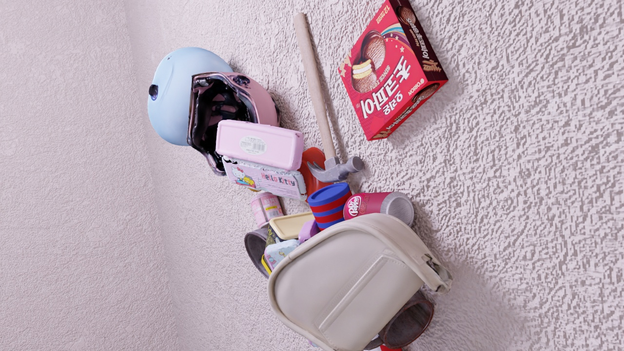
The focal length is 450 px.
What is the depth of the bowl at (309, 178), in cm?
89.1
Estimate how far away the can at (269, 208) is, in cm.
106.6
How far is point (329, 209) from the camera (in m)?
0.749
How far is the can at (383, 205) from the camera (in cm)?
69.0
